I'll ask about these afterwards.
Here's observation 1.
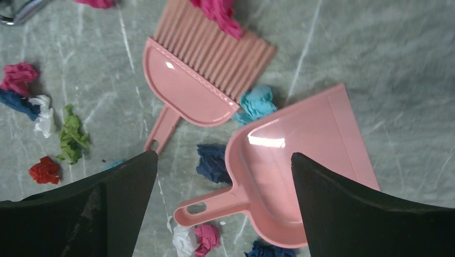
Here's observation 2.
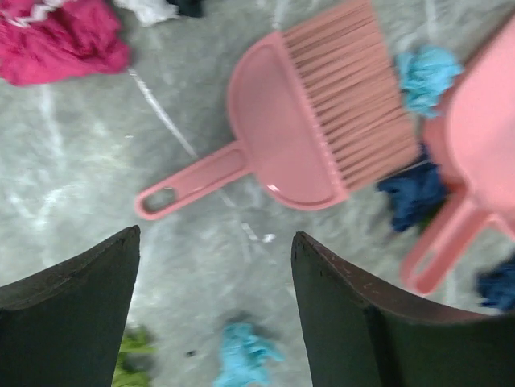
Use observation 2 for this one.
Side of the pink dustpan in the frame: right.
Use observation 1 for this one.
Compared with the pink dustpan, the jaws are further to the left in the image.
